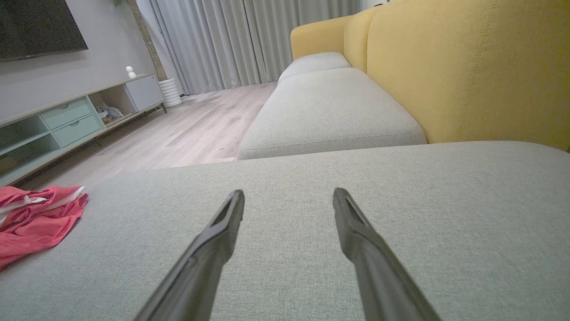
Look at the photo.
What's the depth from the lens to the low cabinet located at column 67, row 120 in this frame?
175.0 centimetres
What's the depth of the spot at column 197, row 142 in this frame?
176.0 centimetres
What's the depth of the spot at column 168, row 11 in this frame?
319.7 centimetres
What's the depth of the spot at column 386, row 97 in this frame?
79.5 centimetres
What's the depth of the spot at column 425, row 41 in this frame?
61.1 centimetres
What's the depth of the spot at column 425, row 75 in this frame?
62.1 centimetres
